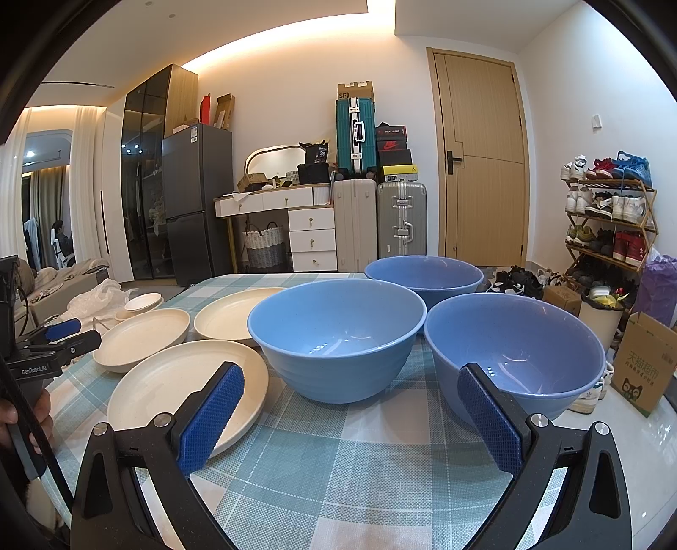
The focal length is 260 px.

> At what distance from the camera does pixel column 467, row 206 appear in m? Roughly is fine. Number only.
2.3
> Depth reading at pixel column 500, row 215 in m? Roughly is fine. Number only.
2.3
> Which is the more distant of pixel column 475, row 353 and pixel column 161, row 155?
pixel column 161, row 155
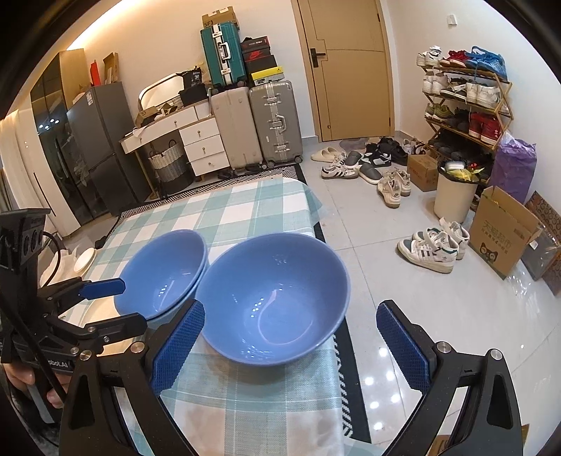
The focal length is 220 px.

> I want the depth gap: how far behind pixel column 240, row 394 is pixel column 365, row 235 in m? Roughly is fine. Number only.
0.9
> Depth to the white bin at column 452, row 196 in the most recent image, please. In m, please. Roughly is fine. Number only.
0.9
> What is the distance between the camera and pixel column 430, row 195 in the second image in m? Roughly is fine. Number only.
1.3
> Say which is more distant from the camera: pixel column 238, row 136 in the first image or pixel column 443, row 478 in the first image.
pixel column 238, row 136 in the first image
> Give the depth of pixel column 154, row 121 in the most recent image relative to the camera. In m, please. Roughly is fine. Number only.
1.5
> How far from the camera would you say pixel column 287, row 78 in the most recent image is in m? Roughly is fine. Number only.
1.8
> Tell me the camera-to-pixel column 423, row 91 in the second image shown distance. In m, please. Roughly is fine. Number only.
1.1
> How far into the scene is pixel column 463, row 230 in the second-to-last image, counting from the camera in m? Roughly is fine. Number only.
2.4
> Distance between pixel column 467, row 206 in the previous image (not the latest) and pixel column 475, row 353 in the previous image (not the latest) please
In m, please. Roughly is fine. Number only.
2.5
